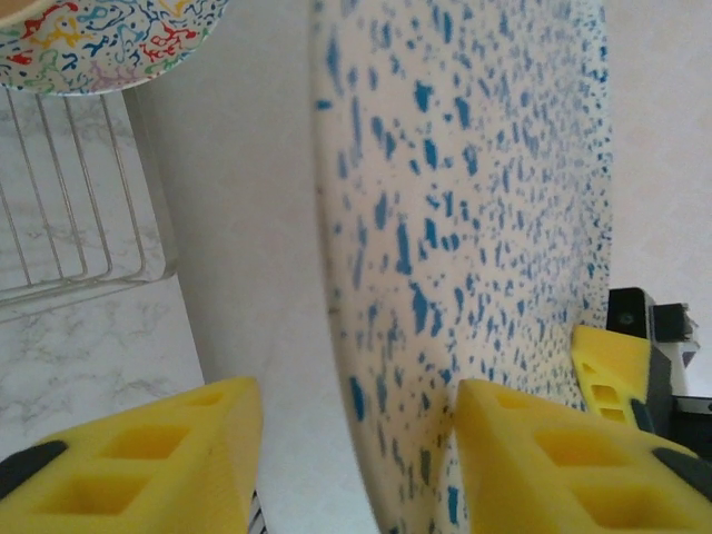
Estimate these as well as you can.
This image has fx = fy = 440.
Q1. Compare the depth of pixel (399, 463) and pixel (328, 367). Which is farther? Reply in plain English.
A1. When pixel (399, 463) and pixel (328, 367) are compared by camera distance, the farther is pixel (328, 367).

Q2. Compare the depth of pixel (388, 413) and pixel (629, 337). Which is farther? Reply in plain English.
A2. When pixel (388, 413) and pixel (629, 337) are compared by camera distance, the farther is pixel (629, 337).

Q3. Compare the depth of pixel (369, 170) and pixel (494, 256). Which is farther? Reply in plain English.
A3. When pixel (369, 170) and pixel (494, 256) are compared by camera distance, the farther is pixel (494, 256).

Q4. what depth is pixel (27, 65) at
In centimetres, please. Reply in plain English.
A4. The z-distance from the camera to pixel (27, 65) is 29.7 cm.

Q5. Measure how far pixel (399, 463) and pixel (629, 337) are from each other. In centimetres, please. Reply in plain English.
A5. As the crow flies, pixel (399, 463) to pixel (629, 337) is 17.5 cm.

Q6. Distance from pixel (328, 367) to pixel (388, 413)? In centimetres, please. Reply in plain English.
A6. The real-world distance between pixel (388, 413) and pixel (328, 367) is approximately 55.3 cm.

